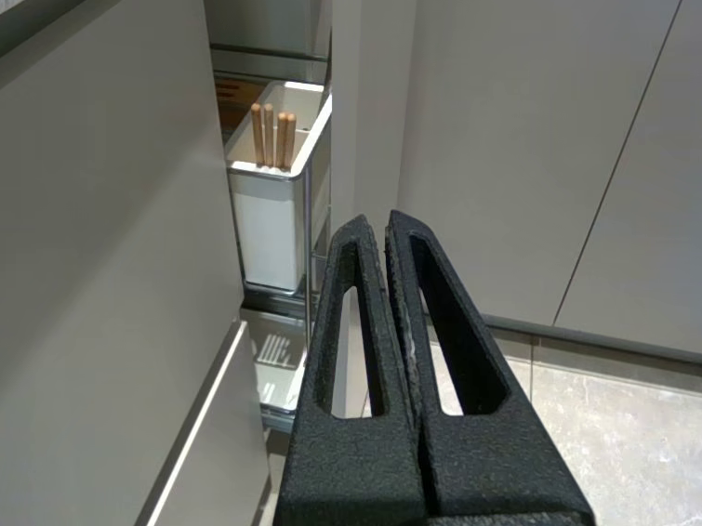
**Question:** What is the distance between the camera and the spot at pixel column 530, row 52? In metres, please.
**Answer:** 0.736 meters

**Question:** How far is the white utensil caddy at pixel column 278, row 191 from where the picture was taken? In metres, please.
**Answer:** 0.535 meters

**Question:** What's nearer the camera in this picture, the spot at pixel column 359, row 91 or the spot at pixel column 527, row 356?
**Answer:** the spot at pixel column 359, row 91

**Question:** Taking the spot at pixel column 214, row 219 as the reference, how far behind it is the spot at pixel column 635, row 59 in depth? In metres, please.
**Answer:** 0.255 meters

**Question:** What's the length of the vector from the white utensil caddy at pixel column 278, row 191 to the spot at pixel column 527, row 356? In metres, please.
**Answer:** 0.717 meters

**Question:** How much distance separates the camera from the spot at pixel column 13, row 196? In metres, please.
**Answer:** 0.239 meters

